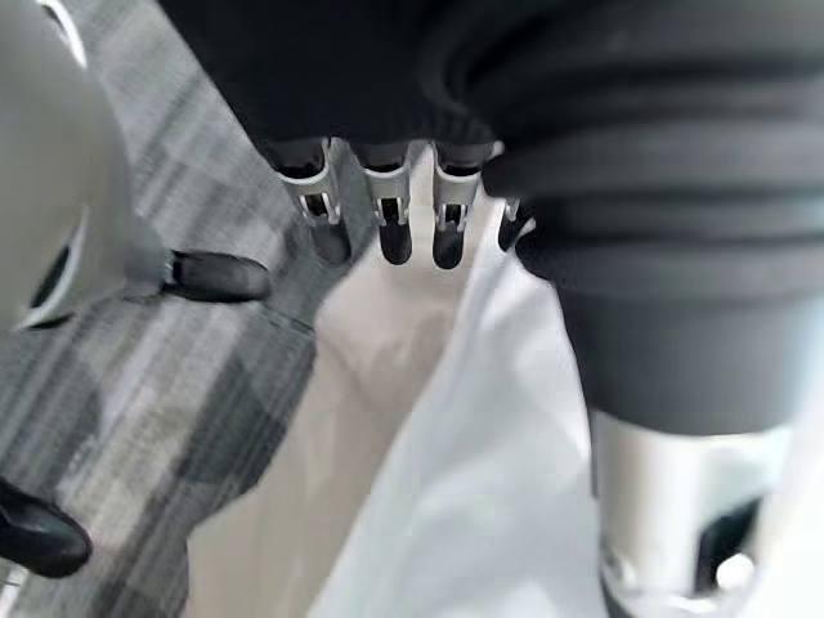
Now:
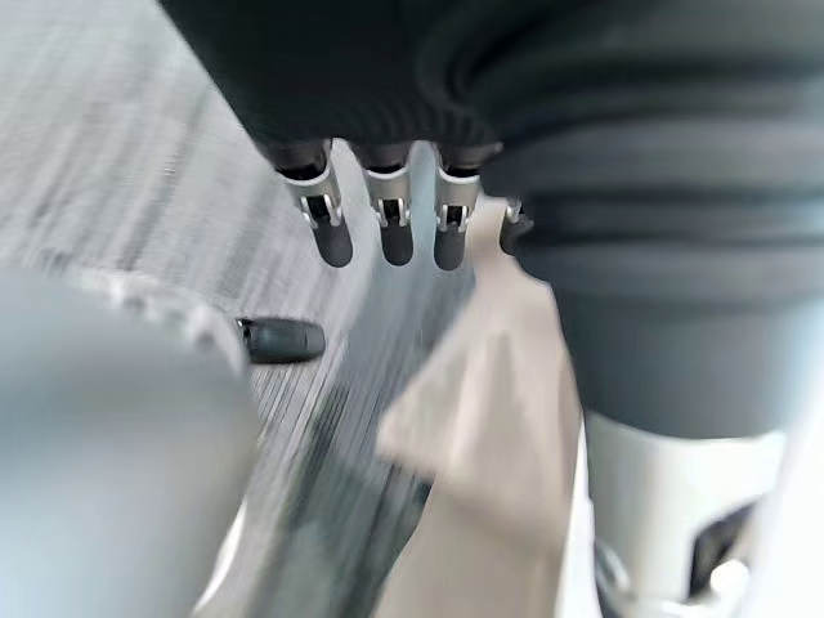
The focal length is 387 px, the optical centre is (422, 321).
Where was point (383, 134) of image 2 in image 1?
on the gripper
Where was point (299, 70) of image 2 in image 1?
on the gripper
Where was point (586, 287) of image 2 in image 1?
on the gripper
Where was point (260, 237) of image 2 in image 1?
hidden
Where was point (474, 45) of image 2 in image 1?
on the gripper
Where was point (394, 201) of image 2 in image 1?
on the gripper
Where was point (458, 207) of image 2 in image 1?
on the gripper
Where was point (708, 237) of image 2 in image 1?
on the gripper
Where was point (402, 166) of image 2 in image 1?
on the gripper
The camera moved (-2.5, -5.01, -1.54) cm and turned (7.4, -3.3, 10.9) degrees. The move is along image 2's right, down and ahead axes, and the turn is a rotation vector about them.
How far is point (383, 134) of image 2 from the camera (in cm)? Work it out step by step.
Same point in image 1: it moves with the camera, so can't triangulate
Estimated depth ≈ 8.1 cm
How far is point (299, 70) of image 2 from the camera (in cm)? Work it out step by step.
Same point in image 1: it moves with the camera, so can't triangulate
Estimated depth ≈ 6.6 cm
